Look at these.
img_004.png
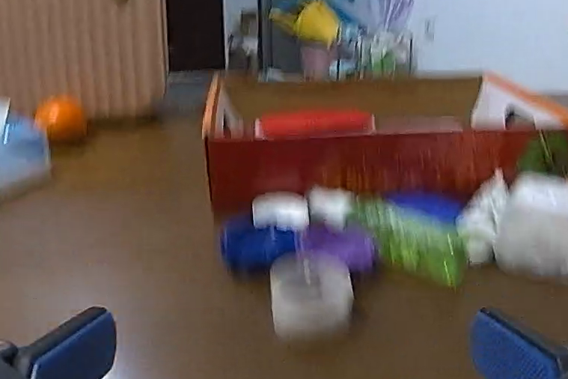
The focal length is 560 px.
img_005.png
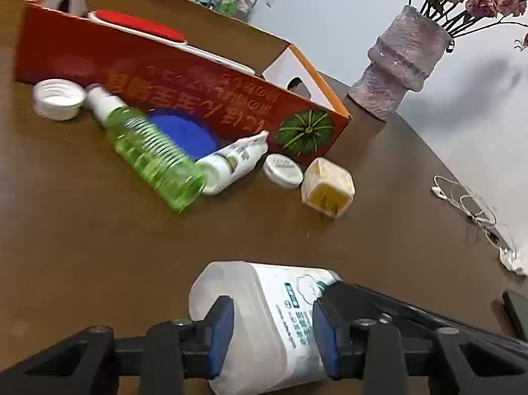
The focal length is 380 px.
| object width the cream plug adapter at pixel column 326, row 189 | 2.0 inches |
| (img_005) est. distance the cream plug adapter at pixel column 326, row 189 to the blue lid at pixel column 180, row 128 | 5.4 inches |
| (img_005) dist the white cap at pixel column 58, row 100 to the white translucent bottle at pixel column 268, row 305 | 8.8 inches |
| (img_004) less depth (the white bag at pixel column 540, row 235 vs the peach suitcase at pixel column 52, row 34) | The white bag |
